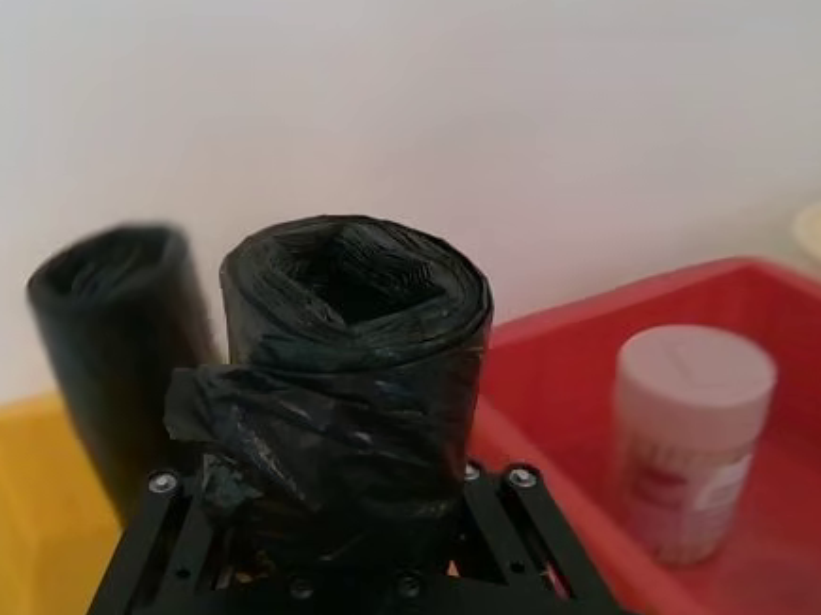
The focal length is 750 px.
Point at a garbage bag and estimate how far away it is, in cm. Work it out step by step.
Position in the image: (117, 302)
Edges: (63, 395), (211, 343)
Apparent span = √((211 − 63)² + (395 − 343)²) = 157 px
Actual span ≈ 4.0 cm
Depth = focal length × actual span ÷ apparent span = 750 × 4.0 ÷ 157 = 19.1 cm
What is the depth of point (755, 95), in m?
0.407
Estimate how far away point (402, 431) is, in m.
0.116
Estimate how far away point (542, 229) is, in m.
0.386
